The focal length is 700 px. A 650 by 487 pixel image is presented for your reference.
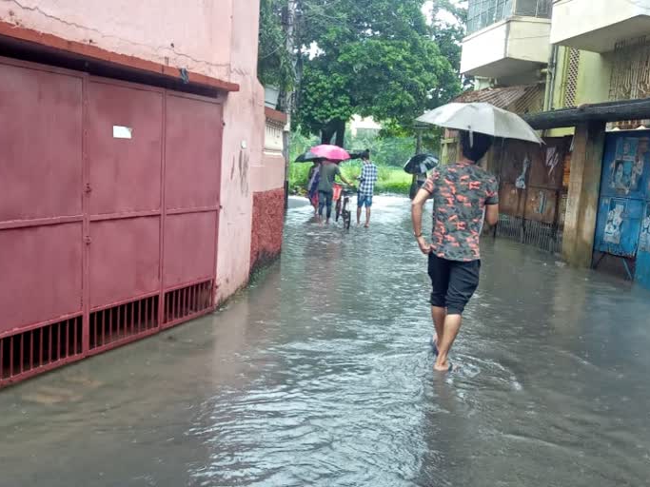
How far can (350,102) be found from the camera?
26712mm

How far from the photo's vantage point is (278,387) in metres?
5.35

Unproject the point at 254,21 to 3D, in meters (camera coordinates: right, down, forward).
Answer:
(-0.83, -2.61, 8.24)

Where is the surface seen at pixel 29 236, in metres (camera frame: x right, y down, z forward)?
(-2.09, -0.05, 4.95)

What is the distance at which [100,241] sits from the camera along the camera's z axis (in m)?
5.73

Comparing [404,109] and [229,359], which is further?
[404,109]

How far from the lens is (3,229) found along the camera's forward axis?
4700 mm

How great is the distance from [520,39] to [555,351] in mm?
11895

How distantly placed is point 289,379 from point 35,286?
2040 mm

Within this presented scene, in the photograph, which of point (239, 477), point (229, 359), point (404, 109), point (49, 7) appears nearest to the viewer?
point (239, 477)

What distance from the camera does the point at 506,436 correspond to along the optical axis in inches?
181

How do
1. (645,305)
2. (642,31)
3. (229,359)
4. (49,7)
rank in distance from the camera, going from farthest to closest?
(642,31)
(645,305)
(229,359)
(49,7)

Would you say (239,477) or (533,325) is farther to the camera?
(533,325)

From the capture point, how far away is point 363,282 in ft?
33.4

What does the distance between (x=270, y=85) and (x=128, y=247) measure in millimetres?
11196

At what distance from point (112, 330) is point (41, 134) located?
1.95 metres

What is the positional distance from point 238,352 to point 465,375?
1.99 metres

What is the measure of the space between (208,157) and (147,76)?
4.05 feet

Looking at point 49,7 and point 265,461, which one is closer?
point 265,461

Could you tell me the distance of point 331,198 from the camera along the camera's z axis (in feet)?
60.1

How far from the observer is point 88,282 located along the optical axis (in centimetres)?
561

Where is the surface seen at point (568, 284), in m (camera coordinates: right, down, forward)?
(3.73, 0.63, 10.83)

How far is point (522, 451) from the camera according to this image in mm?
4369
